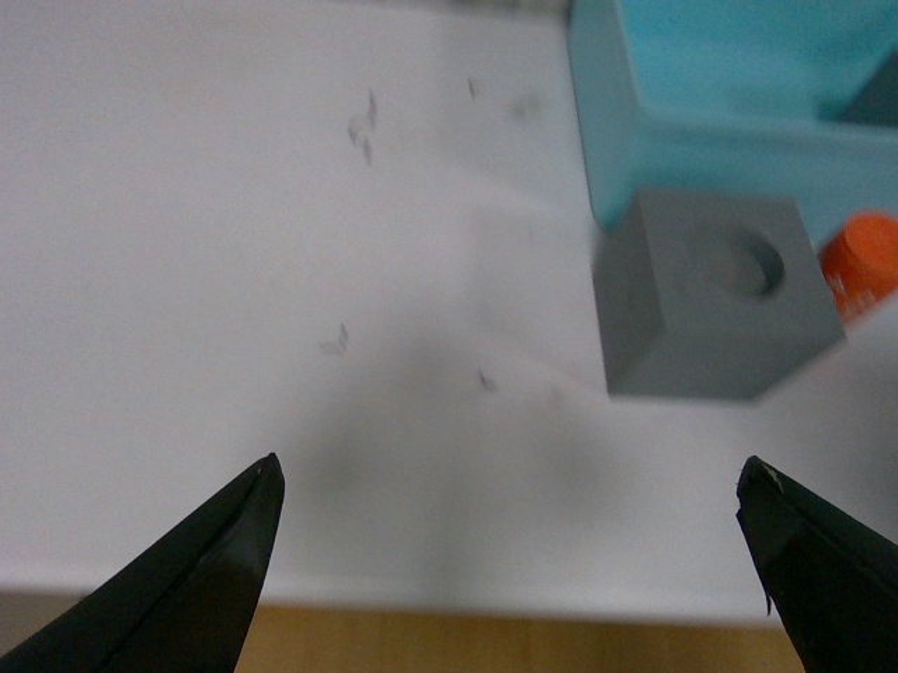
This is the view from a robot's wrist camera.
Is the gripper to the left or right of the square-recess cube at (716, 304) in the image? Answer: left
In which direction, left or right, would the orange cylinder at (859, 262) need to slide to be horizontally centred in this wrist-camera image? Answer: left
